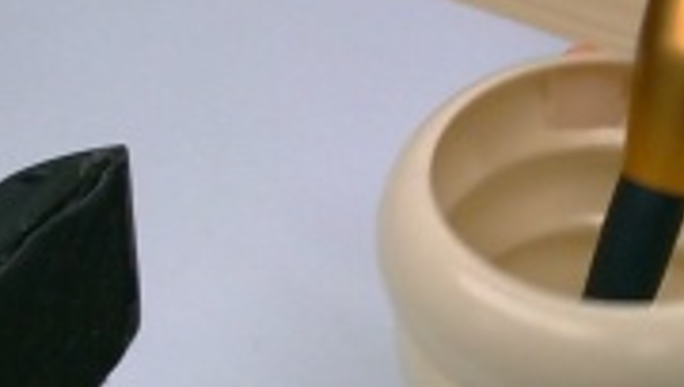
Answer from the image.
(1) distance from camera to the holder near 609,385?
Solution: Approximately 5.8 in.
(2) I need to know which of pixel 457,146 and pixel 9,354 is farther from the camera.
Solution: Pixel 457,146.
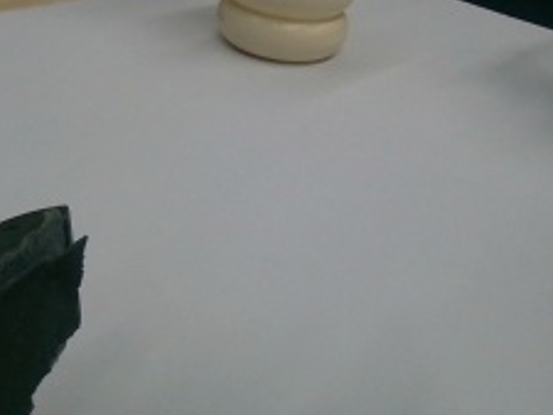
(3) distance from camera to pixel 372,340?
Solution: Approximately 8.2 in.
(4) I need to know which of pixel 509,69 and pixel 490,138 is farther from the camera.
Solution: Pixel 509,69.
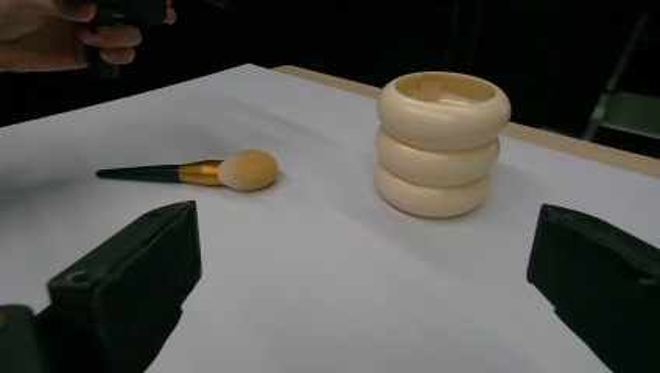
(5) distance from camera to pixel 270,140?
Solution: Approximately 16.3 in.
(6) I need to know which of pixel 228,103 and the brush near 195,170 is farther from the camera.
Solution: Pixel 228,103.
